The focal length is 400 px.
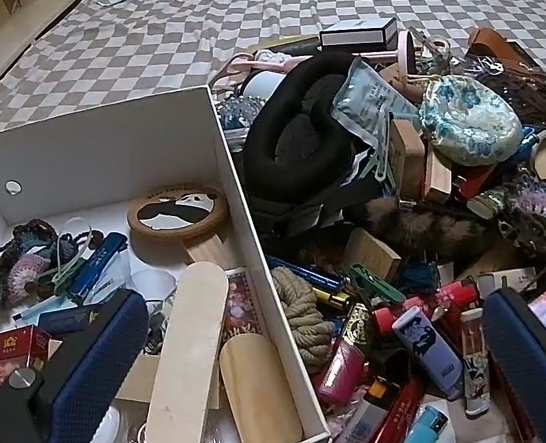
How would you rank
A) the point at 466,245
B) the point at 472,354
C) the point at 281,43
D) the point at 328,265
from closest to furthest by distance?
the point at 472,354 < the point at 466,245 < the point at 328,265 < the point at 281,43

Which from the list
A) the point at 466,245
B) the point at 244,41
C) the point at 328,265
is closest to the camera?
the point at 466,245

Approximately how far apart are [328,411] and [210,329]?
0.099 m

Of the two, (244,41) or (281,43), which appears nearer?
(281,43)

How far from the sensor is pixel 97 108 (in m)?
0.330

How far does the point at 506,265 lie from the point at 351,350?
0.482 ft

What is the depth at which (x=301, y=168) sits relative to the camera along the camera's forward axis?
0.311 m

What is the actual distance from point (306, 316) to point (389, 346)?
61 mm

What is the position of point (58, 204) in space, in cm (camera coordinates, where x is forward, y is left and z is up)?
(38.4, 23.0, 1.3)

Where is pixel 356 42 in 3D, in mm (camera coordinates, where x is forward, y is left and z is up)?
(494, -111, 241)

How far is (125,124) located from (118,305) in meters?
0.279

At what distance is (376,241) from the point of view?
0.293m

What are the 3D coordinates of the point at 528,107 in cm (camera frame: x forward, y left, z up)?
(32.3, -24.9, 10.8)

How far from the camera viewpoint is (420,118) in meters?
0.313

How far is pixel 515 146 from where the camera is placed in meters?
0.285

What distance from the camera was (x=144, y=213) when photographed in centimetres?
36.4

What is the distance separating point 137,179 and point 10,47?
614mm

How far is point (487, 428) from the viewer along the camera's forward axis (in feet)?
0.753

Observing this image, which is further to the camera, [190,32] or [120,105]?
[190,32]

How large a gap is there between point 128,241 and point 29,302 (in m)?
0.117

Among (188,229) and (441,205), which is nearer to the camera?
(441,205)

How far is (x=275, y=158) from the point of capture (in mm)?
332

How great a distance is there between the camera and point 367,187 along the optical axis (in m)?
0.303
